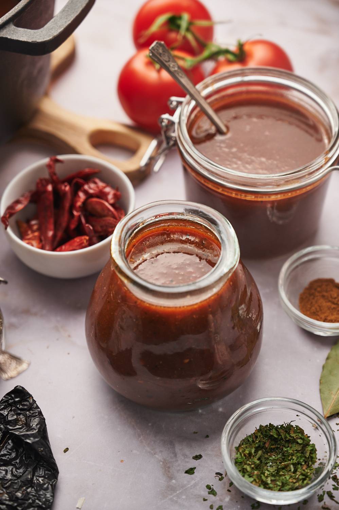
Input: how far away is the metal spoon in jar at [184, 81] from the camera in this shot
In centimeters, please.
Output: It's about 57.3 cm away.
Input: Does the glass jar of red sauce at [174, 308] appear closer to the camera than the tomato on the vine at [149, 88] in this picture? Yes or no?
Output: Yes.
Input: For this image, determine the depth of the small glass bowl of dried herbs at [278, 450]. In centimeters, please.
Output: Somewhere near 51.0 cm.
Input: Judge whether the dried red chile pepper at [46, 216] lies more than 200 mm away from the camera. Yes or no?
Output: Yes.
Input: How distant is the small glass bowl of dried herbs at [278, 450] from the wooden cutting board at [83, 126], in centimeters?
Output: Around 27.2 cm, point to point.
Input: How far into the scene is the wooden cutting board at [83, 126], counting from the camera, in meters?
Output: Somewhere near 0.659 m.
